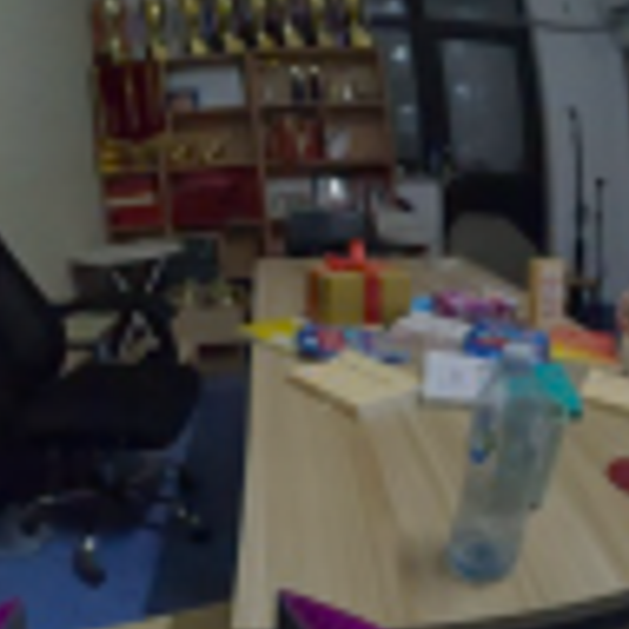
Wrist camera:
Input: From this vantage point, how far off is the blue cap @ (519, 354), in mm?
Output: 485 millimeters
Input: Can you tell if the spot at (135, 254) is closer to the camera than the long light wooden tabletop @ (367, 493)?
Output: no
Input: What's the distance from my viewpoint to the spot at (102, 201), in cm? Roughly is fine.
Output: 345 centimeters
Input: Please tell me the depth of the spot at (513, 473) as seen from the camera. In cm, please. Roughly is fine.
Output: 46 centimeters
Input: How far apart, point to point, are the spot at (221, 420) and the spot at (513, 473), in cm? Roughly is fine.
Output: 221 centimeters
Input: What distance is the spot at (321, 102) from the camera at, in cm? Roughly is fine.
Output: 338 centimeters
